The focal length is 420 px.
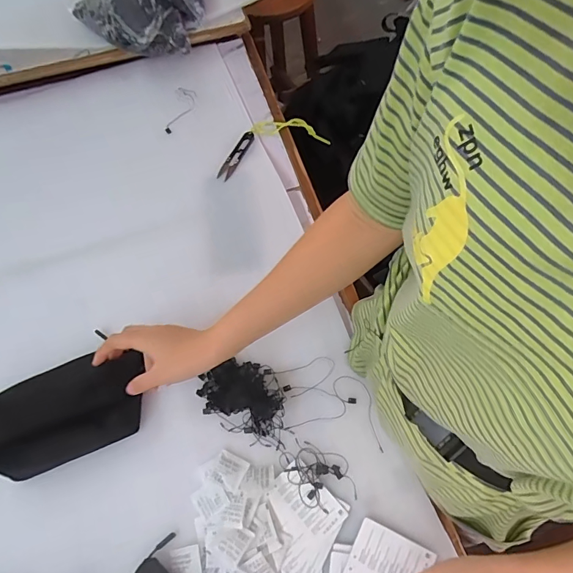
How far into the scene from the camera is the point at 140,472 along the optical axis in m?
0.53

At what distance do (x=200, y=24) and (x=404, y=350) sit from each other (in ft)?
2.20

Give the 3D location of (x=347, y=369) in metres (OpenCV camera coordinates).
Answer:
(0.082, 0.111, 0.558)

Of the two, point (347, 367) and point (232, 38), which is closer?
point (347, 367)

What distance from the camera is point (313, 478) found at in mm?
508

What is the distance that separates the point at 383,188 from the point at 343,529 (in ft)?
1.31

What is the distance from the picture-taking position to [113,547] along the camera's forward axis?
19.62 inches

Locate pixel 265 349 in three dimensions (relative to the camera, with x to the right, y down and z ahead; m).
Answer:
(-0.027, 0.086, 0.568)

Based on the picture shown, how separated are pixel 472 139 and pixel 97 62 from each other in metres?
0.72

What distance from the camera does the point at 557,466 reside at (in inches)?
9.29

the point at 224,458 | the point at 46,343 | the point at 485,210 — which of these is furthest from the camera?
the point at 46,343

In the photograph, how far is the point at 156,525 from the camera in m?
0.50

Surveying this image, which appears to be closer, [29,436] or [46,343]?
[29,436]

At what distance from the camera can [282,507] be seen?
1.637 ft

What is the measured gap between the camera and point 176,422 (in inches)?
21.30

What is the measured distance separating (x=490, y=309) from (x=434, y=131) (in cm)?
10.6

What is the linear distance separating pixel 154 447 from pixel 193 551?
0.427 feet

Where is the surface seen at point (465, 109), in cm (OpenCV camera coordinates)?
(9.2, -9.0, 21.5)

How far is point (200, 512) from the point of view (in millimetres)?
497

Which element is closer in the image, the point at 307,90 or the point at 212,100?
the point at 212,100

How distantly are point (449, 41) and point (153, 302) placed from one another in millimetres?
476

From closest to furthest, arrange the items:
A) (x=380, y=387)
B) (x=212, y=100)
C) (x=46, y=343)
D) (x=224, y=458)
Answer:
(x=380, y=387) < (x=224, y=458) < (x=46, y=343) < (x=212, y=100)

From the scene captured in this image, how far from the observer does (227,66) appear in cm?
76.7
